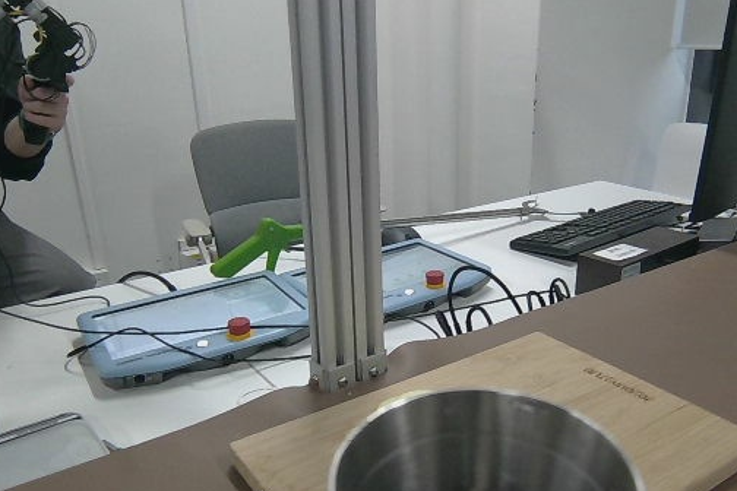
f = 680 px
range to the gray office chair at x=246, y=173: 2.10 m
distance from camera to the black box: 1.08 m
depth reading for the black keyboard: 1.31 m
